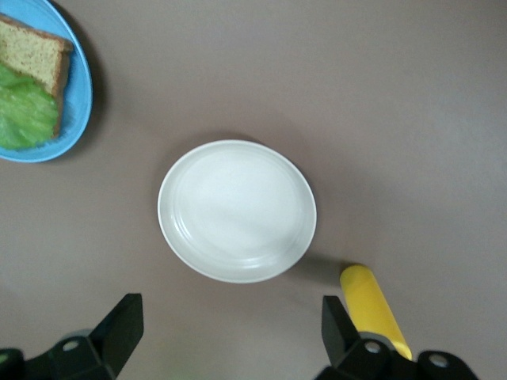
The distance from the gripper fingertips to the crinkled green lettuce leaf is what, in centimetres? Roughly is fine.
34 centimeters.

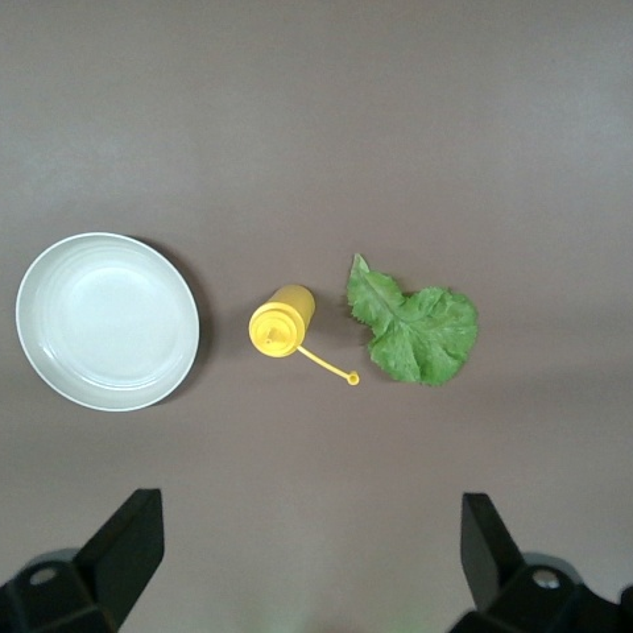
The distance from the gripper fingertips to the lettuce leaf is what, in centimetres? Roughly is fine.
41 centimeters.

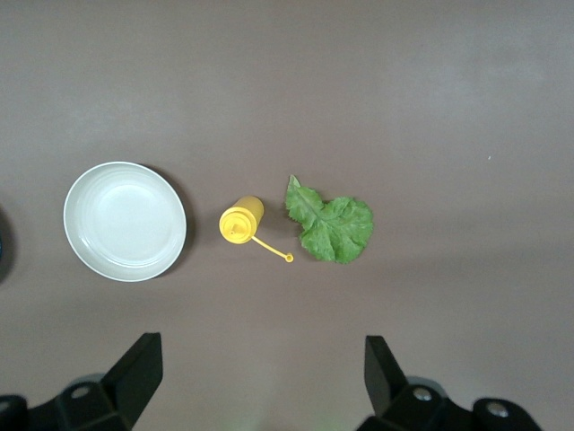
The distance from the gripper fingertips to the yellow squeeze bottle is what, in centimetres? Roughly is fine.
27 centimeters.

